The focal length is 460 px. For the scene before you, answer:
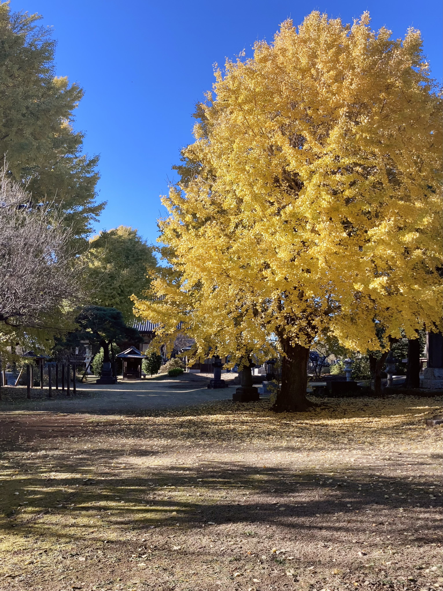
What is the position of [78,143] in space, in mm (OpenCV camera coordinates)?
(-7856, -8376, 25312)

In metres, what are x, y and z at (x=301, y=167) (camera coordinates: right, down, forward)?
(1.71, -2.72, 9.83)

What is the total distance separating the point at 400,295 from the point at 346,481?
204 inches

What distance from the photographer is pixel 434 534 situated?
13.8 feet

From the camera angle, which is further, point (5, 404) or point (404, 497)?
point (5, 404)

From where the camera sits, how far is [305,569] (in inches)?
141

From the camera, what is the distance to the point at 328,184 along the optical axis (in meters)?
10.0

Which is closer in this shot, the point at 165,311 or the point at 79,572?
the point at 79,572

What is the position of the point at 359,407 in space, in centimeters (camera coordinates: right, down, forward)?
(462, 375, 1539)

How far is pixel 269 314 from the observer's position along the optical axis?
11625 millimetres

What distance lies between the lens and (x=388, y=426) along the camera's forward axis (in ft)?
37.1

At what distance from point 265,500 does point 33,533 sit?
2.48m

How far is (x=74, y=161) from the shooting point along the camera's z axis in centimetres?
2823

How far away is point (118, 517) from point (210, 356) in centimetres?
882

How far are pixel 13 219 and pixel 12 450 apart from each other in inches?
294

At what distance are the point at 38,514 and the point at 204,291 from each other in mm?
7277

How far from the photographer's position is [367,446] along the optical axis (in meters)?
8.81

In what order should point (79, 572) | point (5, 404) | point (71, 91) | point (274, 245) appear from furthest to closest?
1. point (71, 91)
2. point (5, 404)
3. point (274, 245)
4. point (79, 572)

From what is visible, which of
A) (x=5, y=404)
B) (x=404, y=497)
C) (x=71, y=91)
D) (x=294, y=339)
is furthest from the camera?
(x=71, y=91)

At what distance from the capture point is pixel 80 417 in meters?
13.8

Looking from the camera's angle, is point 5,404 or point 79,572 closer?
point 79,572

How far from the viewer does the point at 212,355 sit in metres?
13.6

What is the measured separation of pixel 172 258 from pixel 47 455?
6871mm
